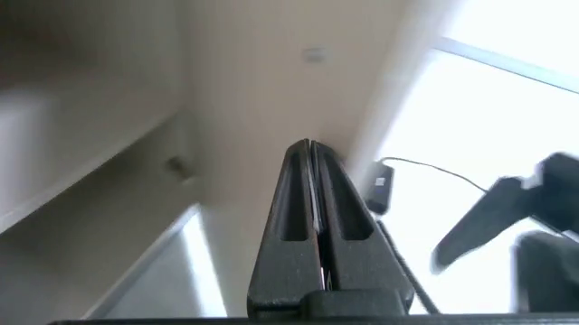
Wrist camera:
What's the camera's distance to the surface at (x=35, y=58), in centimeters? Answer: 49.8 cm.
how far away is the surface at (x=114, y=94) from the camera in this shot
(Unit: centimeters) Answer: 48.6 cm.
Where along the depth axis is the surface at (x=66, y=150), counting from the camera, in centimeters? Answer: 39.5 cm.
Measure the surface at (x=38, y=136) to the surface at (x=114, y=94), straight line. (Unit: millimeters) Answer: 130 mm.
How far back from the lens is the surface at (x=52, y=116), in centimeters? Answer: 42.6 cm.
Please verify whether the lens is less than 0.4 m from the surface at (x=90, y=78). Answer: No.
